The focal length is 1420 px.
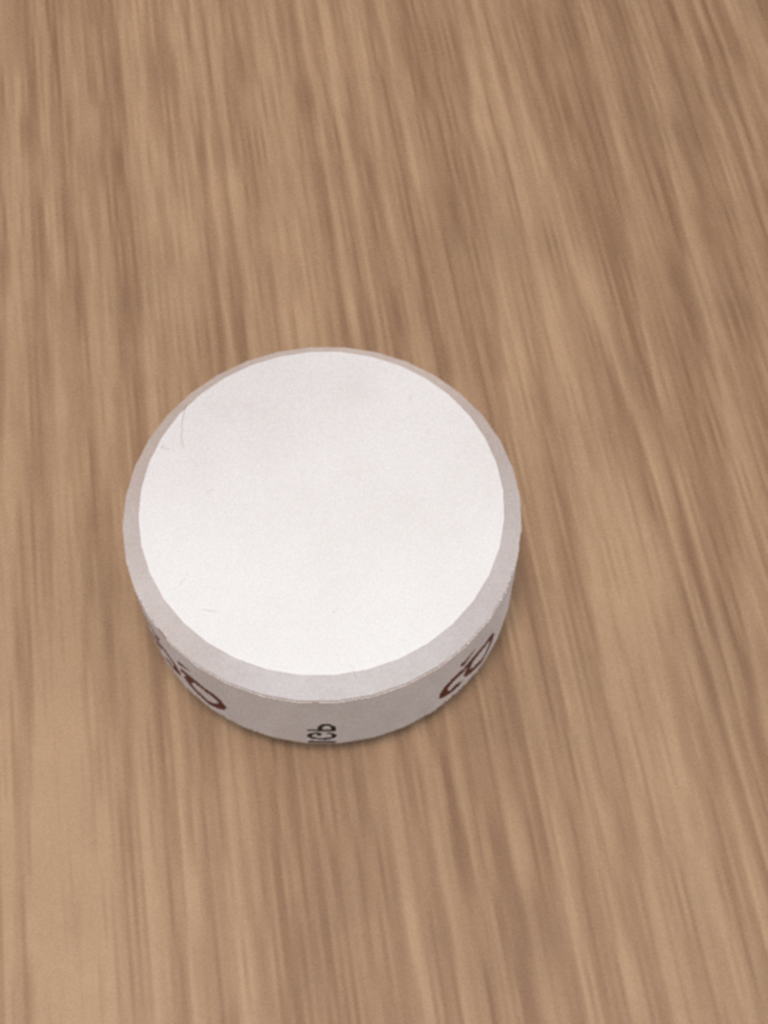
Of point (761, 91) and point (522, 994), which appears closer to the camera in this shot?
point (522, 994)

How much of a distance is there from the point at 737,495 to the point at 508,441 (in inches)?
2.22

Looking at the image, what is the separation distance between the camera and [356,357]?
317 millimetres

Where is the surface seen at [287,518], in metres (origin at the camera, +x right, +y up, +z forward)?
(-0.020, -0.001, 0.298)

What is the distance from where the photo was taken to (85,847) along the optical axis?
0.301 meters

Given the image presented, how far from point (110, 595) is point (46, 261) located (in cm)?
9.9

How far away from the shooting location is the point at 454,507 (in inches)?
11.78

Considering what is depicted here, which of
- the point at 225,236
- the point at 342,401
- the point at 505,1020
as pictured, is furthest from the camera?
the point at 225,236

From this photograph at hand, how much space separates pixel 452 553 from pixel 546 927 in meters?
0.080

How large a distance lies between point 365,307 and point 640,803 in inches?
5.64

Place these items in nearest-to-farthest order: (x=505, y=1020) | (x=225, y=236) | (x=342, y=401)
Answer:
(x=505, y=1020) → (x=342, y=401) → (x=225, y=236)

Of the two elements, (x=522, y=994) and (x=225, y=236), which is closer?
(x=522, y=994)

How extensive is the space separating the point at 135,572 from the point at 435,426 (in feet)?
0.234

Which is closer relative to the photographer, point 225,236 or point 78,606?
point 78,606

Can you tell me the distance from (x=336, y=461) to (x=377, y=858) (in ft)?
0.278

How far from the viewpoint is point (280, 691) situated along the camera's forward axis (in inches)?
11.17

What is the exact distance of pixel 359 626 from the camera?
0.287 meters

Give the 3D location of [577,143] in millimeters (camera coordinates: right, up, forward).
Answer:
(53, 101, 391)

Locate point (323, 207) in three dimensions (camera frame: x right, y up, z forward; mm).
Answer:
(-16, 82, 381)

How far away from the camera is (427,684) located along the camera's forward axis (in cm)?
29.3

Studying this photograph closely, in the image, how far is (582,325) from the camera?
36.3 cm

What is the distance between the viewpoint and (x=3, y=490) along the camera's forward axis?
0.341 m

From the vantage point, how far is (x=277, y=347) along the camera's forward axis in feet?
1.181
